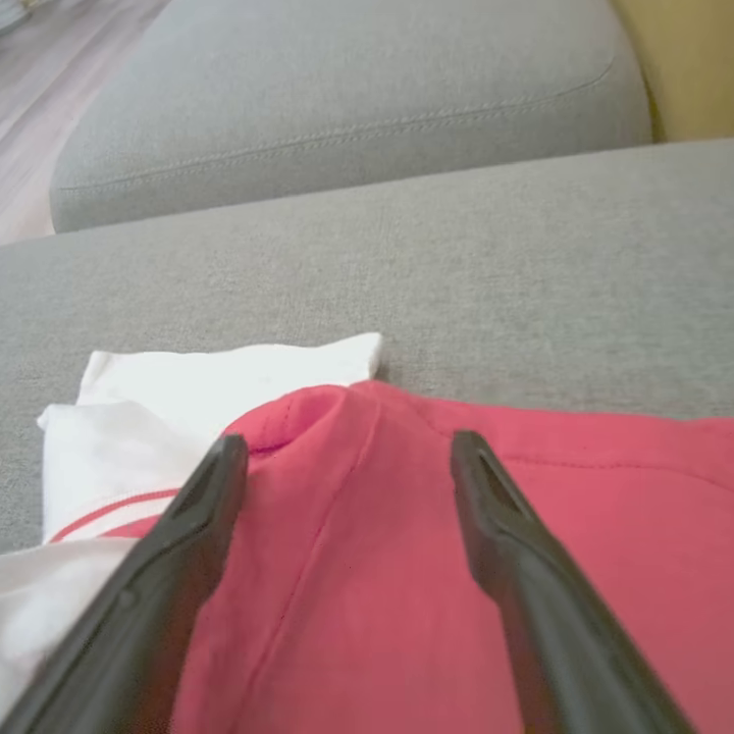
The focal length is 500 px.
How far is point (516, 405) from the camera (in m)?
0.164
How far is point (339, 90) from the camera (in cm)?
40.3
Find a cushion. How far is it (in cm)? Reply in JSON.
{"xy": [278, 98], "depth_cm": 41.8}
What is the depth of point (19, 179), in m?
1.360
